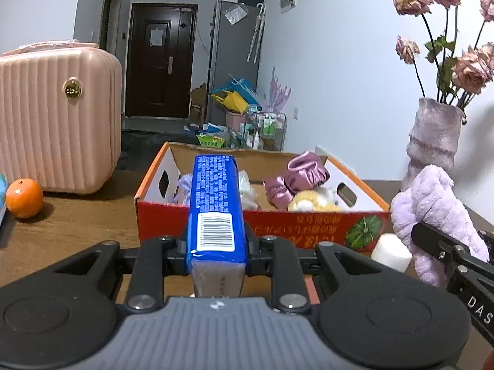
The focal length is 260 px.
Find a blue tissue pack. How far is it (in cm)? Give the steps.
Position in the image: (216, 243)
Endpoints: (187, 225), (243, 225)
Size in pixels = 243 - 187 = 56 px
Physical size ≈ 2.4 cm
Distance = focal length * physical size / size in pixels = 260 * 2.4 / 56 = 11.1 cm
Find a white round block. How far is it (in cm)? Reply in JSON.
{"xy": [390, 252], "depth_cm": 26.5}
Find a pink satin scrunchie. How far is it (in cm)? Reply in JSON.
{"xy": [307, 173], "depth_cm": 36.8}
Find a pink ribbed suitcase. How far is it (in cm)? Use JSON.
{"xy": [43, 105], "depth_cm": 31.2}
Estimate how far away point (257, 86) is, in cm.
283.4
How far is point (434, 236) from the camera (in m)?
0.13
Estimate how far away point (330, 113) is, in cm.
133.9
